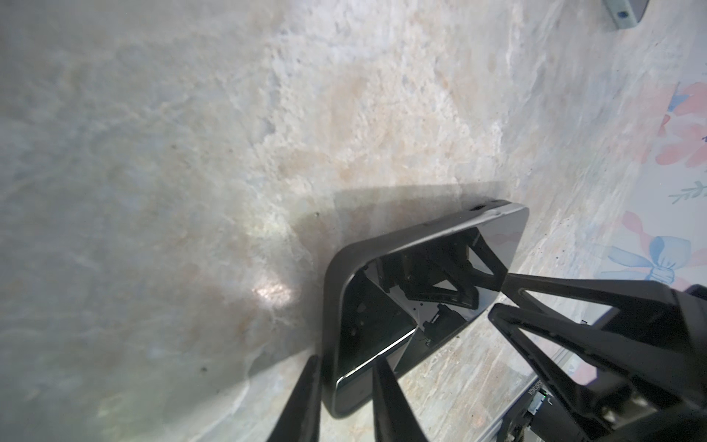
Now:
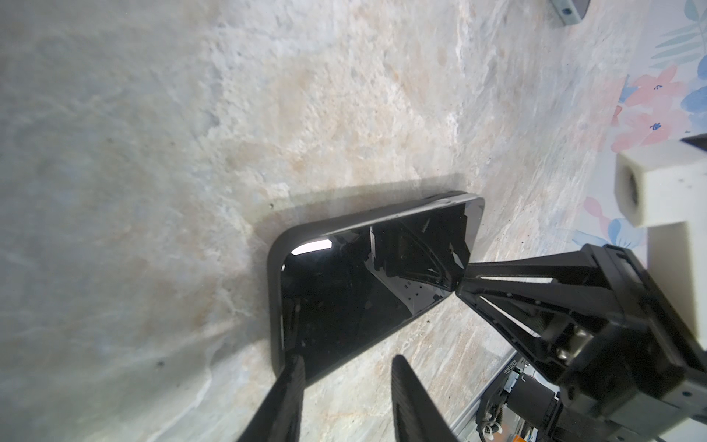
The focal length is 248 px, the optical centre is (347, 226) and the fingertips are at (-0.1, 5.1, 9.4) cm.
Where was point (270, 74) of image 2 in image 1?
[325, 81]
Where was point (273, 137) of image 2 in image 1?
[324, 146]
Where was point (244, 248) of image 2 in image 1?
[289, 257]
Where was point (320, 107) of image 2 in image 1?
[370, 115]
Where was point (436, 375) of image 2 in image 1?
[461, 392]
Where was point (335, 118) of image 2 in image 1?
[383, 126]
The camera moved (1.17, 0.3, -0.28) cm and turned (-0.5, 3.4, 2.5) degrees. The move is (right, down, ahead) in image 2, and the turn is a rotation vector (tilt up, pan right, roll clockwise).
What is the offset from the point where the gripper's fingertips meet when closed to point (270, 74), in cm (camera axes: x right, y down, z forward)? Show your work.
Same point in image 1: (325, 81)
Lens distortion: small
Without the rotation = (325, 81) rotated by (0.5, -3.4, -2.5) degrees = (303, 78)
Parallax in x = 303 − 270 = 33 px
Pixels from centre = 303 − 347 = -44 px
Depth = (focal length × move right − pixels from centre × move ahead) / parallax = (248 × 1.17 − (-44) × (-0.28)) / 33 = (290.16 − 12.32) / 33 = 277.84 / 33 = 8.4 cm
Right of the camera ≈ -2.6 cm
Down from the camera ≈ -4.8 cm
From the fingertips = (right, down, depth) − fingertips = (-2.6, -4.8, 8.4) − (-0.1, 5.1, 9.4) = (-2.5, -9.9, -1.0) cm
If I closed now, would that point be between the fingertips? no
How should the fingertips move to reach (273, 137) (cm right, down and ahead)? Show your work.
Same point in image 1: (324, 146)
Lens distortion: small
Without the rotation = (324, 146) rotated by (0.5, -3.4, -2.5) degrees = (305, 144)
Parallax in x = 305 − 273 = 32 px
Pixels from centre = 305 − 347 = -42 px
Depth = (focal length × move right − pixels from centre × move ahead) / parallax = (248 × 1.17 − (-42) × (-0.28)) / 32 = (290.16 − 11.76) / 32 = 278.4 / 32 = 8.7 cm
Right of the camera ≈ -2.6 cm
Down from the camera ≈ -2.9 cm
From the fingertips = (right, down, depth) − fingertips = (-2.6, -2.9, 8.7) − (-0.1, 5.1, 9.4) = (-2.5, -8.0, -0.7) cm
If I closed now, would that point be between the fingertips? no
